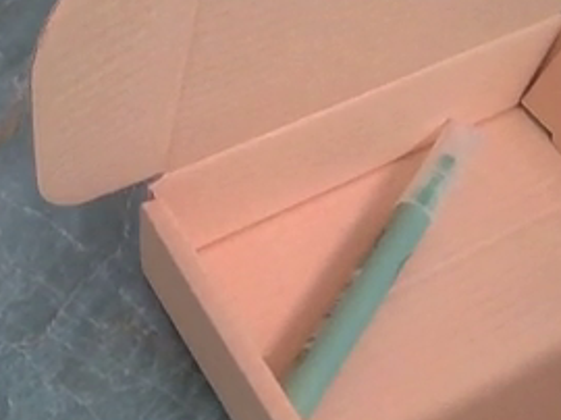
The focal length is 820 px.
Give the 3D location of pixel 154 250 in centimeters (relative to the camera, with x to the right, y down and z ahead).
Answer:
(-3.2, 1.0, 20.8)

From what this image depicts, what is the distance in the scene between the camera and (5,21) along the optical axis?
0.861ft

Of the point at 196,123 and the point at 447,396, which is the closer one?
the point at 196,123

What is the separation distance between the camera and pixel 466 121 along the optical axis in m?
0.279

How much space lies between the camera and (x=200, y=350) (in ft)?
0.690

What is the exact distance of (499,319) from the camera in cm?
25.3

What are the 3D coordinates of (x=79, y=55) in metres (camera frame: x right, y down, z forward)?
(-0.035, -0.027, 0.140)

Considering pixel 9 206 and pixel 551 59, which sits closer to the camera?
pixel 9 206

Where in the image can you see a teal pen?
[375,287]

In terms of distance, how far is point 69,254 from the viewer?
232 millimetres

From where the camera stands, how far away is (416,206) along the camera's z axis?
0.255 meters

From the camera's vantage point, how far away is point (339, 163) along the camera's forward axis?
0.249m

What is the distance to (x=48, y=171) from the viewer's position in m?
0.161

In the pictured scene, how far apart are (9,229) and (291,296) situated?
0.085 metres

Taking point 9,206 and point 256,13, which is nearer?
point 256,13

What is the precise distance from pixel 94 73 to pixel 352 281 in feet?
0.387
